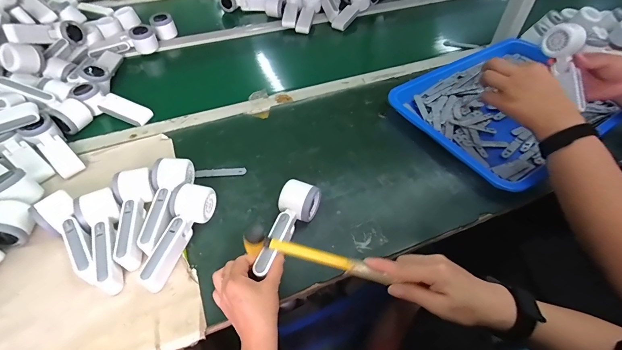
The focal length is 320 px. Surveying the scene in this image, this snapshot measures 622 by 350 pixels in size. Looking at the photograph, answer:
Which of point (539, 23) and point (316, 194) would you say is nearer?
point (316, 194)

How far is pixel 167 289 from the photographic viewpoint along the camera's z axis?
46.1 cm

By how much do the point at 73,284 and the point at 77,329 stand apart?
0.066m

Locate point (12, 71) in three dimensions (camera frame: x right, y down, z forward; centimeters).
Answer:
(-62.7, -21.7, 67.3)

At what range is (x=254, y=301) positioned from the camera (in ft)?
1.303

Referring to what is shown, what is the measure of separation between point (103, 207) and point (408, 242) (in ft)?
1.587

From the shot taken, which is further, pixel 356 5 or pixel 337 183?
pixel 356 5

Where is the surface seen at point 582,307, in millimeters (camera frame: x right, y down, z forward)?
(432, 211, 510)

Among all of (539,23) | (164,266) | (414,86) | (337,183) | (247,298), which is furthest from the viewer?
(539,23)

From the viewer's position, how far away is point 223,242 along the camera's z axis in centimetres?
51.4

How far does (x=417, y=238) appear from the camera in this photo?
512 millimetres

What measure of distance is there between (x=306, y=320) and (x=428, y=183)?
16.75 inches

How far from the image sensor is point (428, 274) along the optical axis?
1.159 feet

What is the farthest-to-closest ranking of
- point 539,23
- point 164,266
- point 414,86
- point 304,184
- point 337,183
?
point 539,23, point 414,86, point 337,183, point 304,184, point 164,266

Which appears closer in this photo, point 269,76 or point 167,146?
point 167,146

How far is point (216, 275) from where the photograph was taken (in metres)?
0.447

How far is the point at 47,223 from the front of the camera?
0.482m

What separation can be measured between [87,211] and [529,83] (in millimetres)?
723

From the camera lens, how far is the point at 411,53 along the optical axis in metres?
1.512

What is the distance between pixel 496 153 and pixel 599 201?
7.71 inches

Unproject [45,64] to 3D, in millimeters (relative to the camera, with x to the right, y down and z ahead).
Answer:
(-596, -248, 720)

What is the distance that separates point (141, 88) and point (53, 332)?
26.52 inches

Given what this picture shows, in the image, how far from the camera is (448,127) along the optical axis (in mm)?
672
